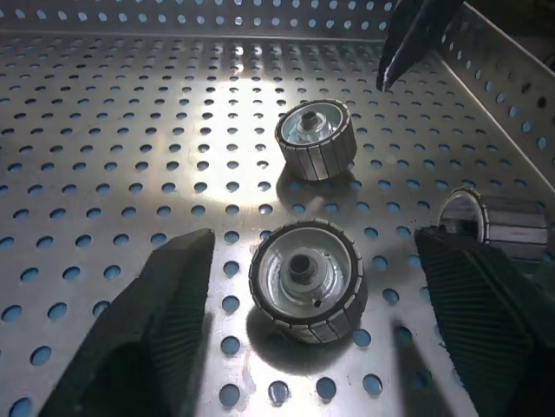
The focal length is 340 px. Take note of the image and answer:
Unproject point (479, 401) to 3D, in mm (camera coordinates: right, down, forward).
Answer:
(44, 41, 72)

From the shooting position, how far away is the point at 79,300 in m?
0.123

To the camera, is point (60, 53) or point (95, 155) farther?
point (60, 53)

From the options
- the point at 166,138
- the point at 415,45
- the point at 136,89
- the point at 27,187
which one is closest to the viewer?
the point at 415,45

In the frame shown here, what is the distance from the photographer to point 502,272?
0.230 ft

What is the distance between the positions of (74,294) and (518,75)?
25.3cm

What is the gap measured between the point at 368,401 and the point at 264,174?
0.109 meters

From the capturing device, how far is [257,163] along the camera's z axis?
0.179 m

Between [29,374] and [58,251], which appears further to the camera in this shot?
[58,251]

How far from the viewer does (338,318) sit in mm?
101

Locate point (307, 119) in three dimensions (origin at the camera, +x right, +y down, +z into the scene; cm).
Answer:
(1.5, -4.3, 15.7)

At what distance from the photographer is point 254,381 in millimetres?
107

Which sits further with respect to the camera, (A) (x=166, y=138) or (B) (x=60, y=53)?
(B) (x=60, y=53)

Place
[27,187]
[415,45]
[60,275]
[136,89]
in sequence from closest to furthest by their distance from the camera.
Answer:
1. [415,45]
2. [60,275]
3. [27,187]
4. [136,89]

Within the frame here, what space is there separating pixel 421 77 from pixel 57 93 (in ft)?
0.811

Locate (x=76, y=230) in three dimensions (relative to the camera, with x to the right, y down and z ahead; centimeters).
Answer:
(-8.4, 0.8, 14.4)

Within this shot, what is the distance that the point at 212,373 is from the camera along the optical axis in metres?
0.108

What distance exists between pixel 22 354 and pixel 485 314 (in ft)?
0.440

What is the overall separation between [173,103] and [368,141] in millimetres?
120

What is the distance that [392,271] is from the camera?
13.5 cm

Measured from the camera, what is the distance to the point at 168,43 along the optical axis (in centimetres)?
26.5

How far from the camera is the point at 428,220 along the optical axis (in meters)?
0.154

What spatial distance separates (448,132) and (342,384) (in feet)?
0.528
